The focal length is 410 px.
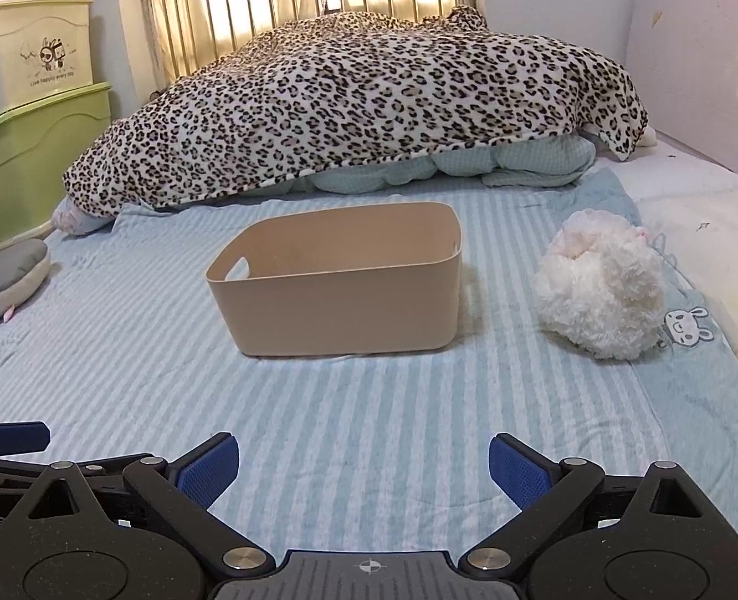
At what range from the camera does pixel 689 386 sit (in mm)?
356

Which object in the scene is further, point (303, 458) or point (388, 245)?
point (388, 245)

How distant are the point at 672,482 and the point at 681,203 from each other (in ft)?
2.491

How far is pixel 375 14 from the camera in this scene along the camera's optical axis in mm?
1578

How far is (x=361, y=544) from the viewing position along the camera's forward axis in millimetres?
287

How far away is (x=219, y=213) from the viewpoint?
0.953 metres

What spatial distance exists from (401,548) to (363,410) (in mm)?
152

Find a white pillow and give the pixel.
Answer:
(727, 264)

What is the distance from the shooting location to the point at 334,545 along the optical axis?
289 millimetres

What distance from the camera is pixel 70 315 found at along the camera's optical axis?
2.102 ft

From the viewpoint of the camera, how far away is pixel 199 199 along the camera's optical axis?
0.990 meters

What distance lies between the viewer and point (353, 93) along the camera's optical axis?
826mm

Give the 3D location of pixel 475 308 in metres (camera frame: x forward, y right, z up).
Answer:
(0.523, 0.137, -0.009)

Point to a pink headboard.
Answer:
(732, 75)

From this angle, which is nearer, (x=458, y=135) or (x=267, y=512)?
(x=267, y=512)

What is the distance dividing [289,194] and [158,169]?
36.7cm

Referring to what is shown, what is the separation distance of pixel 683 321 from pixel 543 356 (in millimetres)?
218

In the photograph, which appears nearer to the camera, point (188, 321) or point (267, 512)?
point (267, 512)

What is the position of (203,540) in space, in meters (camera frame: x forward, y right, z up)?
(0.057, -0.028, -0.040)
